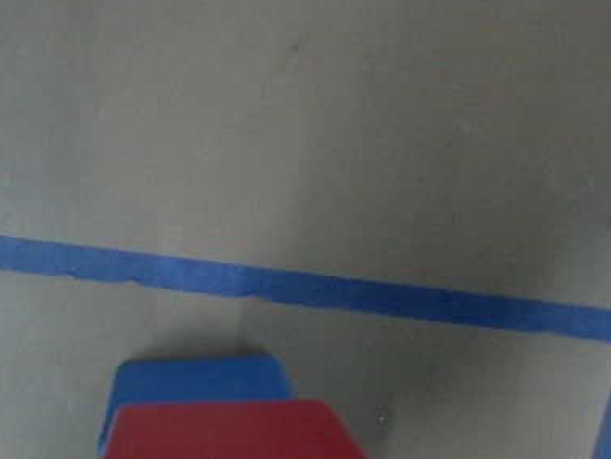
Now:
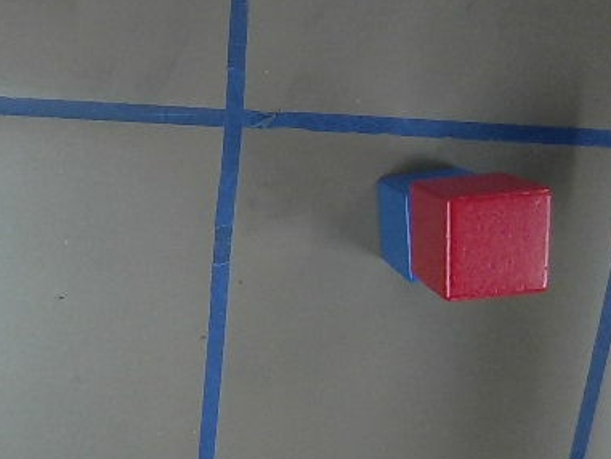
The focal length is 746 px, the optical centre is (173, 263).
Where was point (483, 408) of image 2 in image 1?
out of view
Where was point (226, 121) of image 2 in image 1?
out of view
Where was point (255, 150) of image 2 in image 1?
out of view
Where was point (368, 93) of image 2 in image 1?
[94, 206]
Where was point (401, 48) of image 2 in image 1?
[159, 123]
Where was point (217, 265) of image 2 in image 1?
out of view
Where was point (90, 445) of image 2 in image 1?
out of view
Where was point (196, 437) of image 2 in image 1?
out of view
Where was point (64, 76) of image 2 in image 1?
out of view
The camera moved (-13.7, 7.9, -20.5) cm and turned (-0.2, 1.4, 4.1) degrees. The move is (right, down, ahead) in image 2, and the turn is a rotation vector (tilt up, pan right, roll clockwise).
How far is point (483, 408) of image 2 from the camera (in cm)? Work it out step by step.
Match in image 1: out of view, so can't triangulate
Estimated depth ~ 46.5 cm
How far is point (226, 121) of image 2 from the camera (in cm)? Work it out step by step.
Match in image 1: out of view, so can't triangulate
Estimated depth ~ 41.6 cm
